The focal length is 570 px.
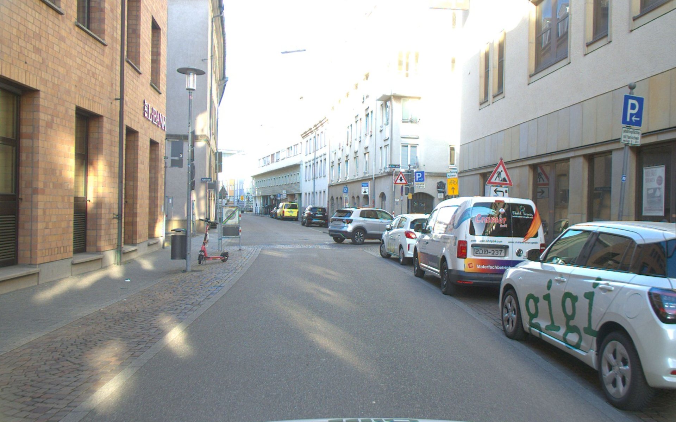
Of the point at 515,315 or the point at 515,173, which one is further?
the point at 515,173

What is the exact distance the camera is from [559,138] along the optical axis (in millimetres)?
13958

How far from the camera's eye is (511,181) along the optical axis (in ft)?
55.2

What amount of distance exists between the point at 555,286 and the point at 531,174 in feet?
34.5

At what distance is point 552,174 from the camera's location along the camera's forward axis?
54.4ft

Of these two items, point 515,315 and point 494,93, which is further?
point 494,93

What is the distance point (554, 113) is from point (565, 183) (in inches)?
109

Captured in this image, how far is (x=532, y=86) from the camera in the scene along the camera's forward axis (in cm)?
1567

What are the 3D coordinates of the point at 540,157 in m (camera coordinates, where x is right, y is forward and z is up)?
(5.22, 15.08, 1.27)

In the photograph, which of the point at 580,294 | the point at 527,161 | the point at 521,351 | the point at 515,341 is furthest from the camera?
the point at 527,161

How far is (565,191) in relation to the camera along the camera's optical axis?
16.4 m

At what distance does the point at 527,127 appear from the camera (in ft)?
52.5

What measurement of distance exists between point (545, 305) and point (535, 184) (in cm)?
1045

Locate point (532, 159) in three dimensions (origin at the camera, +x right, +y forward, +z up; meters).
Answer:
(5.19, 15.64, 1.25)

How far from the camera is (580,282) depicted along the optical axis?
18.0 ft

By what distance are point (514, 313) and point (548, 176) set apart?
34.3 feet

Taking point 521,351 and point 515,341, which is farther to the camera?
point 515,341

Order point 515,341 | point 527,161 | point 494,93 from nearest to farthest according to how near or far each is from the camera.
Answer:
point 515,341 < point 527,161 < point 494,93

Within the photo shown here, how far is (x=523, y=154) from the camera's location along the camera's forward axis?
1627 centimetres

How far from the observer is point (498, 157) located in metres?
18.3

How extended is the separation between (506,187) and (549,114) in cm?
259

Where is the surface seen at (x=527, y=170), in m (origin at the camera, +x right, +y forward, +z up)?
(5.20, 16.01, 1.00)

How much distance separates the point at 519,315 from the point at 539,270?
2.58 feet
